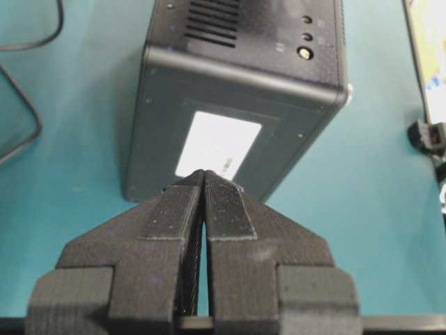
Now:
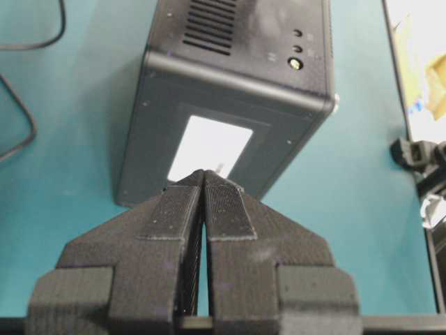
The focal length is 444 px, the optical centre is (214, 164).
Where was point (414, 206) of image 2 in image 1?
[433, 191]
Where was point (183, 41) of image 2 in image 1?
[185, 34]
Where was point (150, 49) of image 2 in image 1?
[150, 44]
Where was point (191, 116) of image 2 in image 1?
[197, 112]
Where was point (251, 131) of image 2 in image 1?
[259, 125]
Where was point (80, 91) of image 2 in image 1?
[85, 83]
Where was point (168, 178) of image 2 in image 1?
[176, 174]
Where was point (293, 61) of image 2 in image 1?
[302, 51]
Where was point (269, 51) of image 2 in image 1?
[276, 40]
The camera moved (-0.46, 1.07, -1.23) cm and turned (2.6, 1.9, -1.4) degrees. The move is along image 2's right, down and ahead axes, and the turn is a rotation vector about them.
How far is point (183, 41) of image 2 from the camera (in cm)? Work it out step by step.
Same point in image 1: (185, 34)
Lens distortion: small
Without the rotation = (185, 34) rotated by (-2.6, -1.9, 1.4) degrees = (174, 54)
Shift in y = 54 − 41 = 13 px
Pixels from centre = 54 − 164 = -110 px
Depth = (focal length × move down − pixels from centre × move ahead) / shift = (444 × 1.07 − (-110) × (-1.23)) / 13 = (475.08 − 135.3) / 13 = 339.78 / 13 = 26.1 cm
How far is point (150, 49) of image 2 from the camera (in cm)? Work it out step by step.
Same point in image 1: (150, 44)
Lens distortion: small
Without the rotation = (150, 44) rotated by (-2.6, -1.9, 1.4) degrees = (138, 63)
Shift in y = 63 − 49 = 14 px
Pixels from centre = 63 − 164 = -101 px
Depth = (focal length × move down − pixels from centre × move ahead) / shift = (444 × 1.07 − (-101) × (-1.23)) / 14 = (475.08 − 124.23) / 14 = 350.85 / 14 = 25.1 cm
